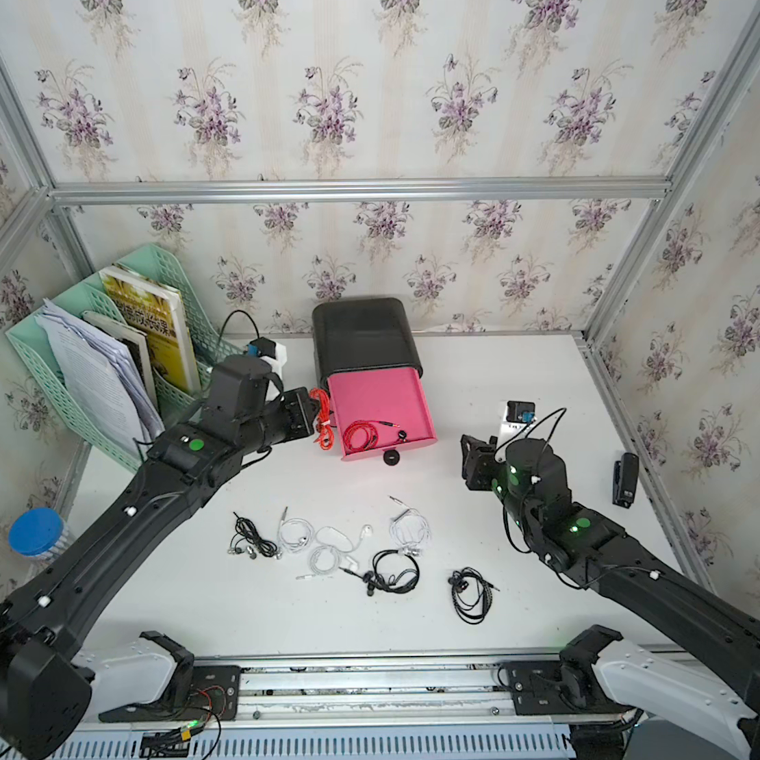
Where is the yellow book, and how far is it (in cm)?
(157, 309), 93.5 cm
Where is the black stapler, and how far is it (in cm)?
(625, 470), 95.4 cm
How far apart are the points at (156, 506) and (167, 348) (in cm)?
57.3
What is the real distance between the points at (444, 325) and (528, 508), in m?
0.713
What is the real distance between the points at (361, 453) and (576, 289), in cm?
69.9
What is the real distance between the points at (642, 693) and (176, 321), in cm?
88.8
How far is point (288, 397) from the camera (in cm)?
66.8
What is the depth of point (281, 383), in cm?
59.9
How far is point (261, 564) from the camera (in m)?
0.883
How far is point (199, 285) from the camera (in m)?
1.163
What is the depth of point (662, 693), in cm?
55.2
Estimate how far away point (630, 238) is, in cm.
106.2
